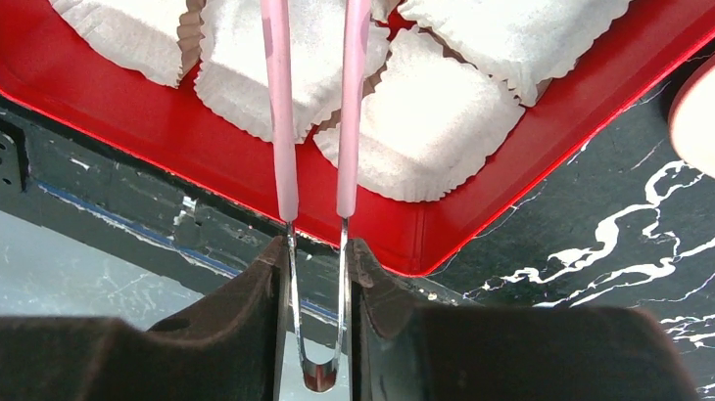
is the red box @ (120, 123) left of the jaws yep
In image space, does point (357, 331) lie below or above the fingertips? Point (357, 331) appears below the fingertips in the image.
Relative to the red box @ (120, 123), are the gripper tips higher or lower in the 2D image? In the 2D image, the gripper tips appear lower than the red box @ (120, 123).
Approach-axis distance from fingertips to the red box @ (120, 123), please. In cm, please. About 5.7 centimetres along the axis.
